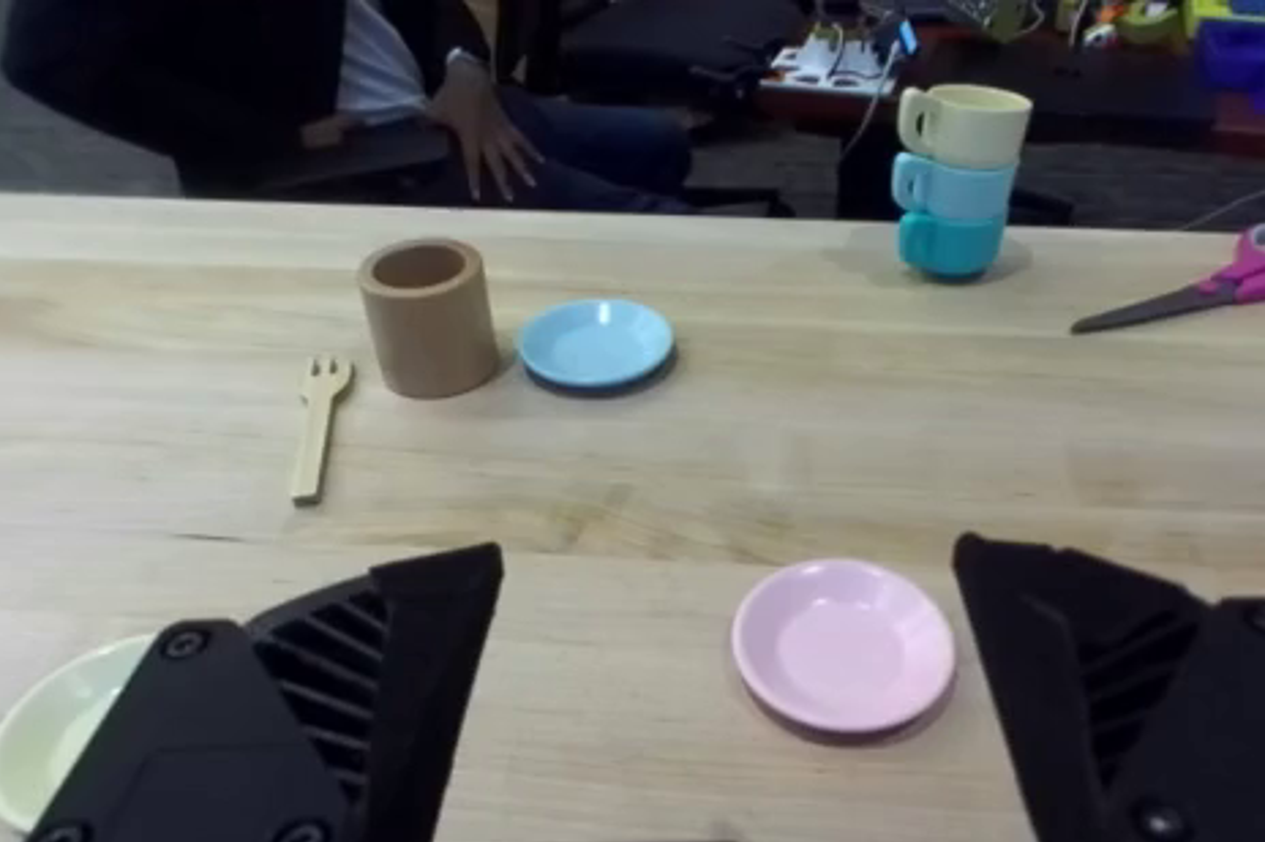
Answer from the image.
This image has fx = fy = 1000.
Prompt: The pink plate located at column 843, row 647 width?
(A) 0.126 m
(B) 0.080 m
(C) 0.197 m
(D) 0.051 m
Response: B

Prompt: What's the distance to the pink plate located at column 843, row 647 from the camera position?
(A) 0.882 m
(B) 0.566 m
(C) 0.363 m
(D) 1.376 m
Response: C

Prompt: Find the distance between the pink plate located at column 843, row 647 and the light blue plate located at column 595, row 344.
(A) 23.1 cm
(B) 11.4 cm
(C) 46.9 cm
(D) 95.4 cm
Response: A

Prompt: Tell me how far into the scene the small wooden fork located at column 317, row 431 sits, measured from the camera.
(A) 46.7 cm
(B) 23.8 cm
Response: A

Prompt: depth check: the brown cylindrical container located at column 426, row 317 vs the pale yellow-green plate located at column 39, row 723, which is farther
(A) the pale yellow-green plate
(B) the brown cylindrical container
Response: B

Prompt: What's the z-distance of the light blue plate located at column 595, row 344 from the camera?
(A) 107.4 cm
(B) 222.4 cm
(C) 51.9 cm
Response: C

